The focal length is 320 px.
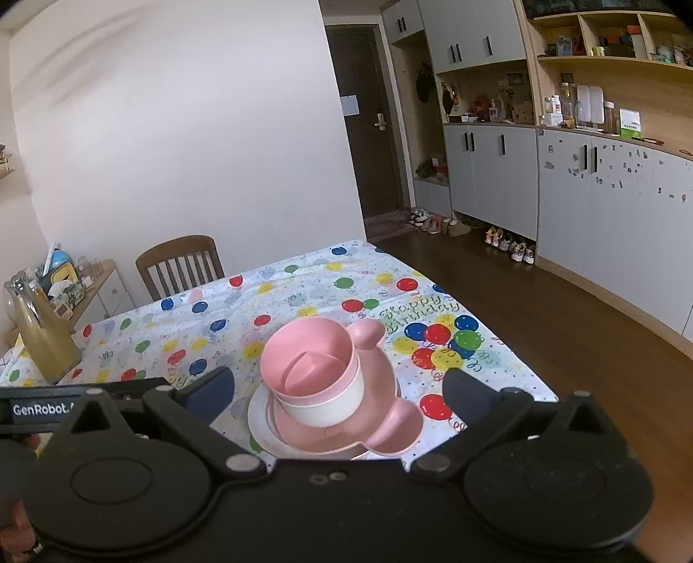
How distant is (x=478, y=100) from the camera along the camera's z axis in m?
2.21

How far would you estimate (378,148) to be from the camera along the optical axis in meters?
3.16

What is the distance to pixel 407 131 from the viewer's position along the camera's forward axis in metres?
2.98

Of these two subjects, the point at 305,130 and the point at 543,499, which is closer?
the point at 543,499

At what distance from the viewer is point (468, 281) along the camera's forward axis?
205.2 centimetres

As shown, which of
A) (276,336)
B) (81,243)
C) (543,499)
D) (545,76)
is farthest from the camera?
(545,76)

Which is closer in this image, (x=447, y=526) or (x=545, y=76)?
(x=447, y=526)

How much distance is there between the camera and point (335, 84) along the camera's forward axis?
133.7 centimetres

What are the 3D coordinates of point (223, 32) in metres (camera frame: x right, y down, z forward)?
(-0.538, -1.213, 1.051)

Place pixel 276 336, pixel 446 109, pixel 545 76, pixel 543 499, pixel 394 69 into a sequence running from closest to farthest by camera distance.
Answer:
pixel 543 499 → pixel 276 336 → pixel 545 76 → pixel 446 109 → pixel 394 69

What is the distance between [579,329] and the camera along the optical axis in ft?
4.62

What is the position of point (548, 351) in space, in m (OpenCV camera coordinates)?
(1.046, 0.286, 1.355)

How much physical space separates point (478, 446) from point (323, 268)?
77.6 centimetres

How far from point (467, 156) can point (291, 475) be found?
2.74 m

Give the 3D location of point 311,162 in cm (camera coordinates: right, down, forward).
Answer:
(-13.7, -64.3, 147.4)

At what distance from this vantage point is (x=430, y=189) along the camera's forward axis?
3.00 meters

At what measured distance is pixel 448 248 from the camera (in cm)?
253.2

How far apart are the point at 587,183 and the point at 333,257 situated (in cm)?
162.8

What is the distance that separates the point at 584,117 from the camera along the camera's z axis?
1.37 m

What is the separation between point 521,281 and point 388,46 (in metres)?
2.58

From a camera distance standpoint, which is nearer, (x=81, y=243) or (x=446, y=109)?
(x=81, y=243)

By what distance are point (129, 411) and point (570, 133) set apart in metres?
2.13

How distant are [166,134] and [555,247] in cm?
236.7
